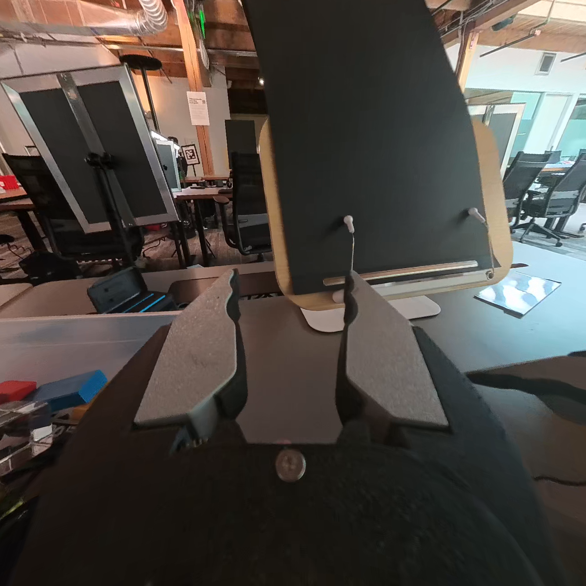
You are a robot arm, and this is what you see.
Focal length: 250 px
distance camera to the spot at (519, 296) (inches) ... 17
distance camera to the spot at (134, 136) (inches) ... 21
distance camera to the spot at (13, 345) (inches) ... 9
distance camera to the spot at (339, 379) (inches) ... 3
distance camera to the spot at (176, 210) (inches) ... 25
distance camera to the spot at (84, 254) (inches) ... 71
